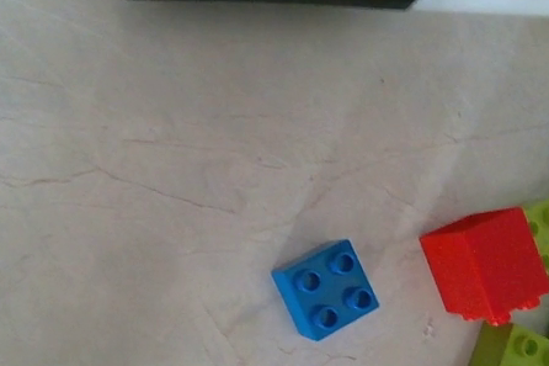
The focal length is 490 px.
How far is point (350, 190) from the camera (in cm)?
21.9
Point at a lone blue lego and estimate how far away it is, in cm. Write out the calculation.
Location: (324, 290)
Opposite edges: (308, 254), (344, 326)
Apparent span = sqrt((344 - 308)**2 + (326 - 254)**2) = 80 px
Real span ~ 3.2 cm
Distance = focal length * real span / apparent span = 490 * 3.2 / 80 = 19.6 cm
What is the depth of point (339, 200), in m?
0.22
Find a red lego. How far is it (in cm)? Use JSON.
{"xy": [484, 264], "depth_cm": 19.5}
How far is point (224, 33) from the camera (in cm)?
21.1
